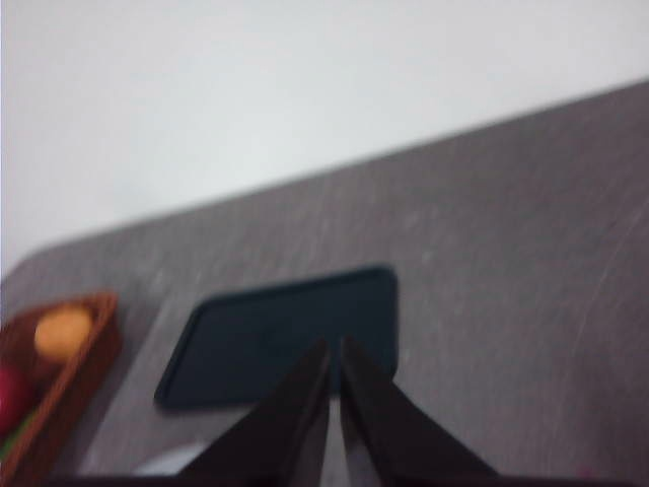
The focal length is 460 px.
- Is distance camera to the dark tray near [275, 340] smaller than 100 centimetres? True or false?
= true
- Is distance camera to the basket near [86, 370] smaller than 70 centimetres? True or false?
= true
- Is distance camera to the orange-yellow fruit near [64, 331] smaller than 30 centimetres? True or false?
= false
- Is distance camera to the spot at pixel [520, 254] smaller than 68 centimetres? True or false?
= true
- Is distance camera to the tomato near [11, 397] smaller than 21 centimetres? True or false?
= false
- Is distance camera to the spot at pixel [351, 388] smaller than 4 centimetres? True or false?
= false
